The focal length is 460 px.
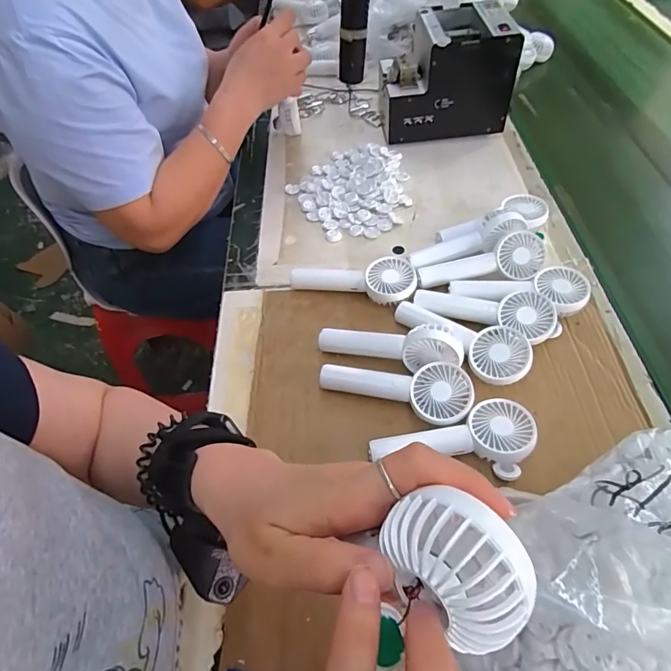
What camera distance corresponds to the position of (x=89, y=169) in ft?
1.742

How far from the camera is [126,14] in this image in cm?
57.1

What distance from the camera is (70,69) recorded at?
1.575ft

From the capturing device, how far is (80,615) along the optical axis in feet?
0.673

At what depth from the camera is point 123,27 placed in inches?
21.93

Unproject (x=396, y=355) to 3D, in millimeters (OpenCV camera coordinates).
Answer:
(61, 20, 458)

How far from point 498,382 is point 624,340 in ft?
0.522

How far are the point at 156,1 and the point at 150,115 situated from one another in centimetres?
20.0

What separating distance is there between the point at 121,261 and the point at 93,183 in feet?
0.718

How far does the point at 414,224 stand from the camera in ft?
2.003

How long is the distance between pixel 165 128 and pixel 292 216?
204 millimetres

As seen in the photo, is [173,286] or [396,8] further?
[396,8]

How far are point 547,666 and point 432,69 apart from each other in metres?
0.668

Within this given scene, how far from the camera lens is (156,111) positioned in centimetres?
59.1

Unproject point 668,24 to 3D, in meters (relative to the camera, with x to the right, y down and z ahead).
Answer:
(0.698, -0.652, 0.959)

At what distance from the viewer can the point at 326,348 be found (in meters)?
0.480

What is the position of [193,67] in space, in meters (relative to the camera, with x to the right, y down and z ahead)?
(-0.205, -0.387, 0.659)

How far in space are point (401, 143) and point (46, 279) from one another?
54.57 inches

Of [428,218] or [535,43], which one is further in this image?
[535,43]

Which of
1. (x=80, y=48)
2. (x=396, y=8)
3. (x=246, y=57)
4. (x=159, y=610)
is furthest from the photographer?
(x=396, y=8)

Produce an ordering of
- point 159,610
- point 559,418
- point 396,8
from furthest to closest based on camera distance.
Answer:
point 396,8 > point 559,418 > point 159,610

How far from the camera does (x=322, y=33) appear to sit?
934 millimetres

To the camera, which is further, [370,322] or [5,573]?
[370,322]
